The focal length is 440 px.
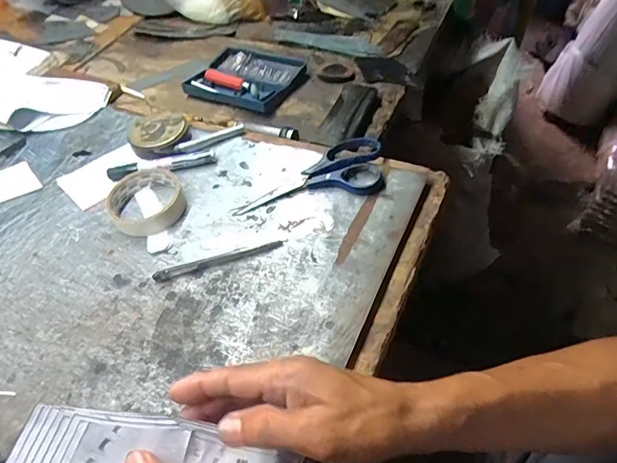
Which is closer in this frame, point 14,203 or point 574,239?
point 14,203

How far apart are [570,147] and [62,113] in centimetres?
180.7

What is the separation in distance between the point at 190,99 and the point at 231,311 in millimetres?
416

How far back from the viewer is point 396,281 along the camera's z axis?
419mm

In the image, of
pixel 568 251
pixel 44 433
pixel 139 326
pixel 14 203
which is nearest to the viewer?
pixel 44 433

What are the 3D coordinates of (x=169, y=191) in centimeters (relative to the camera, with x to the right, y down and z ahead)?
(-16.4, -4.7, 52.5)

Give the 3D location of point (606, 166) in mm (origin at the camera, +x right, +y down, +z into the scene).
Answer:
(1096, -238, 1635)

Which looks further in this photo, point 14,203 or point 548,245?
point 548,245

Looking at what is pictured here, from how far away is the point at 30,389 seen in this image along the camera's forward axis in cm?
38.3

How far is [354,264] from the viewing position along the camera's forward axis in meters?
0.425

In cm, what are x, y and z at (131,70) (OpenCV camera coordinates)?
(-31.0, -28.1, 77.6)

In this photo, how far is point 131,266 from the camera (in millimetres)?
462

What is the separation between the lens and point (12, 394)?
1.250ft

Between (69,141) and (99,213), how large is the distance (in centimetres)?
17.0

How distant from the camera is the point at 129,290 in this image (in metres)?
0.443

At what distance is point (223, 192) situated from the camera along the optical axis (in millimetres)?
519

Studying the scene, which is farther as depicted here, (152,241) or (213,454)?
(152,241)

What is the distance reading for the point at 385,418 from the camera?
262mm

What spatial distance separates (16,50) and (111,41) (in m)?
0.156

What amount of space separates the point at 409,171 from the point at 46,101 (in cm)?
54.4

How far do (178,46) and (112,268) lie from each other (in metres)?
0.520

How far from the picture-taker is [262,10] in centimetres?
88.0

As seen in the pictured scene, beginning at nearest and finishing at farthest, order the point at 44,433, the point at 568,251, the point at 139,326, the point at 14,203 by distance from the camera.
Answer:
the point at 44,433, the point at 139,326, the point at 14,203, the point at 568,251
